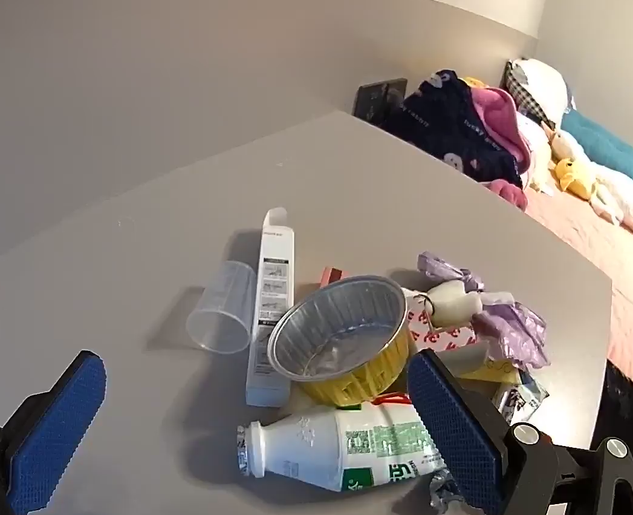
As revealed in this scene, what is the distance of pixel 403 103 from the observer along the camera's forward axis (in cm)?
65.1

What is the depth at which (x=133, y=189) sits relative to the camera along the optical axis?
0.348 m

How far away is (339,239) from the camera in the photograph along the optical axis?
0.349 meters

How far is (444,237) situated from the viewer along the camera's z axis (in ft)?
1.254

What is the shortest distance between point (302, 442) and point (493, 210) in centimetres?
39.3

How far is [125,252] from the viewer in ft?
0.946

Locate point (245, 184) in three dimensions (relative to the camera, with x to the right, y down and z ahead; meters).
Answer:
(-0.074, -0.078, 0.386)

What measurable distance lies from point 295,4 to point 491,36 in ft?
3.481

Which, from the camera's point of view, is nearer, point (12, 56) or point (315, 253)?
point (12, 56)

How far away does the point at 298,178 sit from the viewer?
0.411 metres

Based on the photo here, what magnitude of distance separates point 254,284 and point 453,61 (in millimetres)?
924

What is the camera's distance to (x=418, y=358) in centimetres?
10.7

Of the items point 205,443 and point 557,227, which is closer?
point 205,443

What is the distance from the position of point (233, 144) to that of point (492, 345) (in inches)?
14.06

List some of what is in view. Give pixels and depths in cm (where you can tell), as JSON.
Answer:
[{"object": "clear plastic cup", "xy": [223, 310]}, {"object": "long white box", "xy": [271, 304], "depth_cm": 24.8}, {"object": "foil cup", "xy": [341, 340], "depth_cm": 23.8}, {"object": "purple plastic bag", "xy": [507, 322]}, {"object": "white drink bottle", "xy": [335, 446], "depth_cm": 17.2}]

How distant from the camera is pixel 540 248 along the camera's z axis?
41.0 centimetres

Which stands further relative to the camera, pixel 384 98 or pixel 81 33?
pixel 384 98

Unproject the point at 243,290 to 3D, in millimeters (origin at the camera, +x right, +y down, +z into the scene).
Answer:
(-48, 22, 246)
